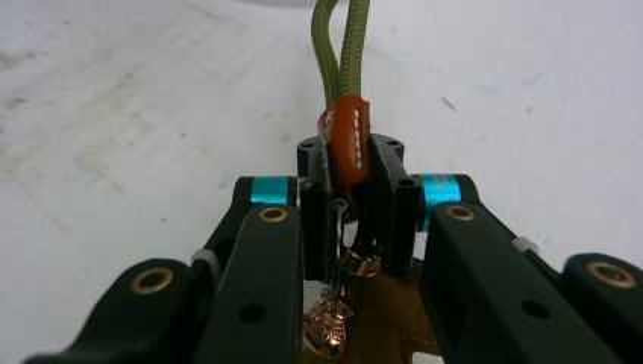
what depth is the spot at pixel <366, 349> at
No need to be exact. 8 cm
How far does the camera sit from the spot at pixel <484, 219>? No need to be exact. 7 cm
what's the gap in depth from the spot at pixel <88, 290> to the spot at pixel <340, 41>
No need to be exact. 6 cm
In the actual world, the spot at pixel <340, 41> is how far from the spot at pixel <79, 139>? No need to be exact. 13 cm
